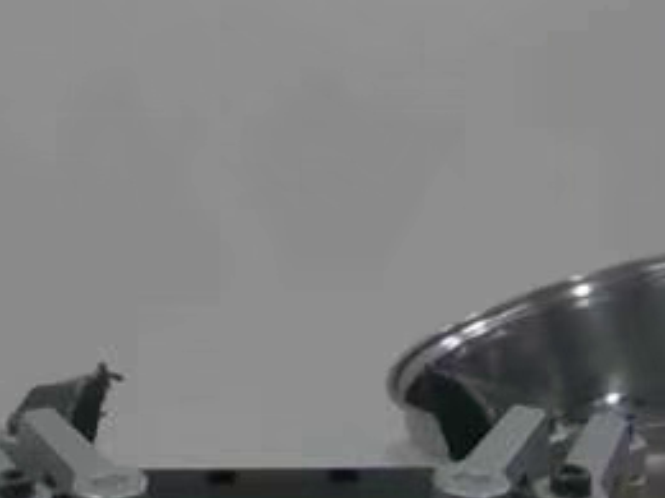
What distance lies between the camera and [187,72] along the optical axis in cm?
62.8

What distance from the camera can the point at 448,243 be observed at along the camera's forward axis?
0.734 meters

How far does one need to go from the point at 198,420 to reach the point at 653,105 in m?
0.478

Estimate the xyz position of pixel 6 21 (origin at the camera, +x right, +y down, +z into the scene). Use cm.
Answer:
(-23.7, -16.5, 58.2)

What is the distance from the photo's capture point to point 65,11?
1.947ft

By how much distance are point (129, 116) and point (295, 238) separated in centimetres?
16.6

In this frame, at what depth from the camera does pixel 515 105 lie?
2.425 ft

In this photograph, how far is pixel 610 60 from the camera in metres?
0.756

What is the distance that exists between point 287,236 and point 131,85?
172 mm

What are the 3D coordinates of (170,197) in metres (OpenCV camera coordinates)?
(-0.125, -0.039, 0.638)

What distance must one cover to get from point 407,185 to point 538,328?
0.750 ft

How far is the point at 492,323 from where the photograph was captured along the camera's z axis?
507mm

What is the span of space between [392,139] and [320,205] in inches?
3.22

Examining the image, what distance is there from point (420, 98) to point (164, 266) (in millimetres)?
253

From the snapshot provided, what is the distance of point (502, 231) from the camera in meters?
0.746

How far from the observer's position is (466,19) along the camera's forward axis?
0.701 m

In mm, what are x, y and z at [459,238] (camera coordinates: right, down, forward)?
(105, -10, 737)

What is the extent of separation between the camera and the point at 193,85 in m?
0.631
